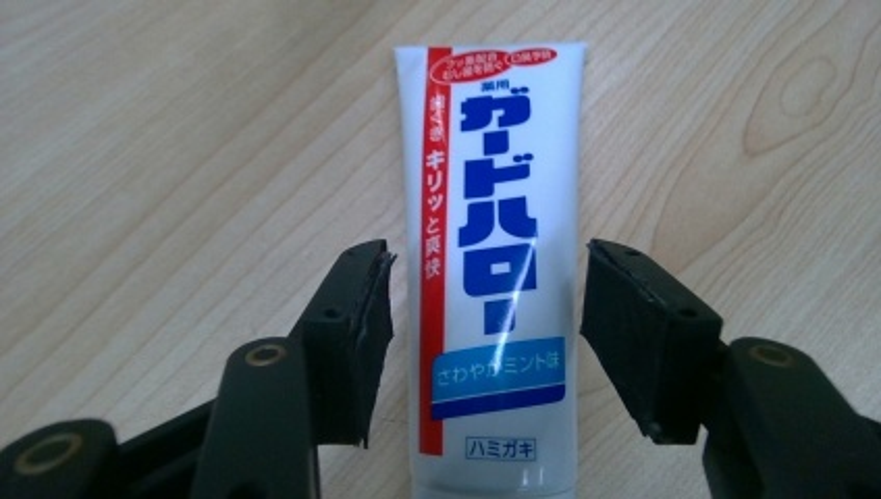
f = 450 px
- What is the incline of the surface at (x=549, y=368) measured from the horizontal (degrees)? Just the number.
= 25
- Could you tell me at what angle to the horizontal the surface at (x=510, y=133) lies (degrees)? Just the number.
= 12
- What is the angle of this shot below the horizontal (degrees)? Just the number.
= 79
